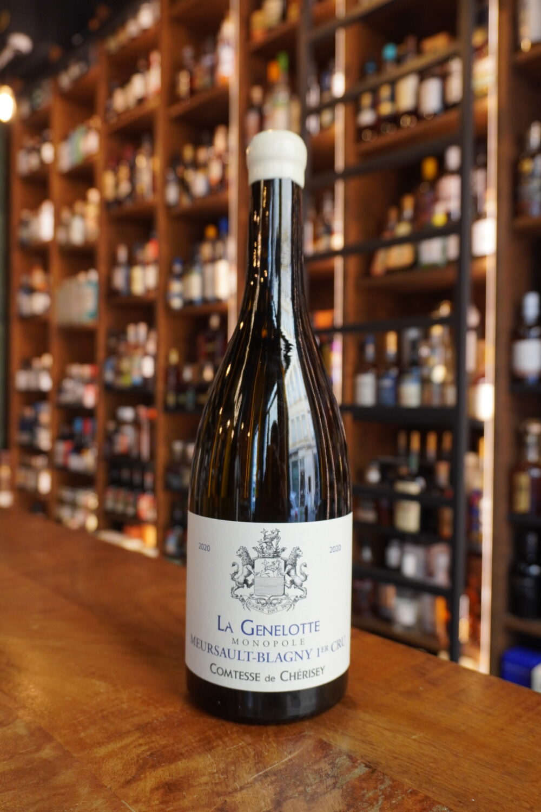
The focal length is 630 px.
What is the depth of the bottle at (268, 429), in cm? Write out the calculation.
Edges: (268, 131), (268, 723)
Real size ~ 31.0 cm
Apparent size = 723 - 131 = 592 px
Distance = focal length * real size / apparent size = 630 * 31.0 / 592 = 33.0 cm
